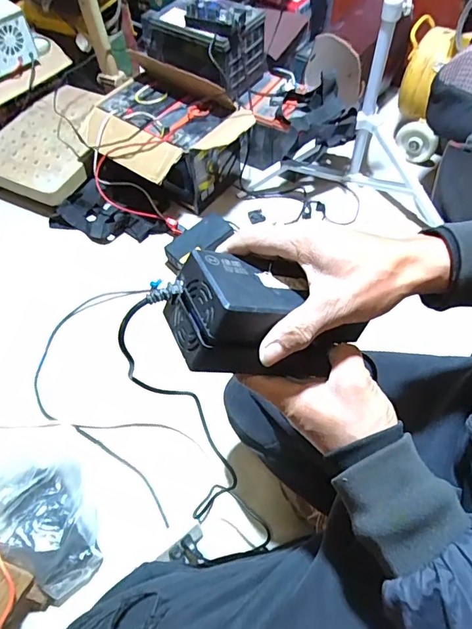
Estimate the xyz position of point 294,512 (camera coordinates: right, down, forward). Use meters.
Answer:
(0.104, 0.355, 0.778)

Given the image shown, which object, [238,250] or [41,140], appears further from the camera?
[41,140]

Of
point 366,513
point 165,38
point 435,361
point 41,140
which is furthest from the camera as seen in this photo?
point 41,140

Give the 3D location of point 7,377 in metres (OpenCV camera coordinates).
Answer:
(-0.502, 0.138, 0.955)

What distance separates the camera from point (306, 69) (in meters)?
1.160

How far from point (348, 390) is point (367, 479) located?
0.062 m

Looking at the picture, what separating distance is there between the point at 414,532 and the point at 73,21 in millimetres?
1455

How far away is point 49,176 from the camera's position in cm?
110.0

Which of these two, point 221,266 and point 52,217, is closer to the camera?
point 221,266

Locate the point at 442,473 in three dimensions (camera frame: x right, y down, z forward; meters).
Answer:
(0.185, 0.143, 0.390)

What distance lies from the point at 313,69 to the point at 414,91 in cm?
26.8

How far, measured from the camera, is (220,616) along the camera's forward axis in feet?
1.232

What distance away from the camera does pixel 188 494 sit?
31.23 inches

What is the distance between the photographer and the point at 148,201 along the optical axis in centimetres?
109.9

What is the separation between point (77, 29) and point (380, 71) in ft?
2.766

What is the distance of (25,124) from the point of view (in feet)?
3.958

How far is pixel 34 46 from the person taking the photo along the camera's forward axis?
3.784ft

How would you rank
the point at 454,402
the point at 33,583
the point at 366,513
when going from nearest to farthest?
the point at 366,513 → the point at 454,402 → the point at 33,583

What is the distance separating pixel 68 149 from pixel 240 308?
3.521 feet

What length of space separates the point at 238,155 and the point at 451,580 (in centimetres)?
112.6

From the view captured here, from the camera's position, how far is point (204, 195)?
1113 millimetres

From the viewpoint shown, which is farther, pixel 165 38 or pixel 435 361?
pixel 165 38

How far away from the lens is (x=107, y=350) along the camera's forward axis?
0.940 m
